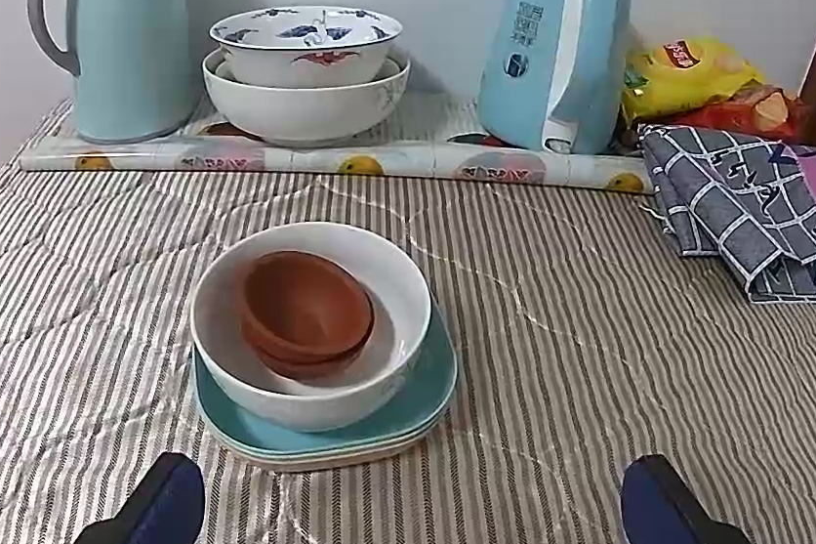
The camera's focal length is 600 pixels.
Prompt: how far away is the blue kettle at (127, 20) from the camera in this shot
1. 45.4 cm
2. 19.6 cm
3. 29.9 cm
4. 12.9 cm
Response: 1

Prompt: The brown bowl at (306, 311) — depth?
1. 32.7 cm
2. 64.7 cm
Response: 1

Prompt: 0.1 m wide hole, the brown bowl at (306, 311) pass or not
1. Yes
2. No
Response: 1

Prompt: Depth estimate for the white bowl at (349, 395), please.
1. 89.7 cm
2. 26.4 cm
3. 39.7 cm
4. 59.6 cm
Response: 2

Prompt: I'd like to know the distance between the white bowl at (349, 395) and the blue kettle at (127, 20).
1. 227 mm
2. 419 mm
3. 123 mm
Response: 2

